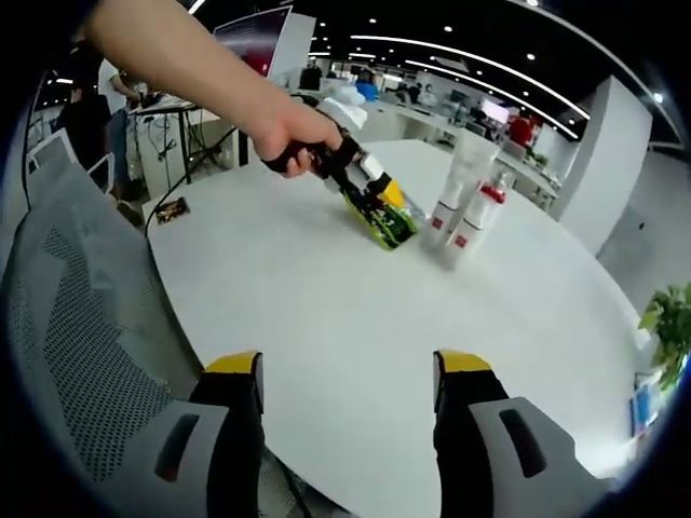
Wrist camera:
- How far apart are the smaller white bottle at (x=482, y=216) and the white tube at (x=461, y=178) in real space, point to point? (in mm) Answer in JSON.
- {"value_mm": 57}
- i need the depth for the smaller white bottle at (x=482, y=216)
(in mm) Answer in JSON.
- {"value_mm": 261}
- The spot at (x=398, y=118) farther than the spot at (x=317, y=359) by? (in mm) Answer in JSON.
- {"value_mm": 2264}
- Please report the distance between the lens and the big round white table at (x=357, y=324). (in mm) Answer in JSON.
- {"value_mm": 234}
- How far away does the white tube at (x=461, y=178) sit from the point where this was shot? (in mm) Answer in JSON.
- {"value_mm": 267}
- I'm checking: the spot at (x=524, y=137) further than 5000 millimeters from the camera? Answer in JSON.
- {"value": false}
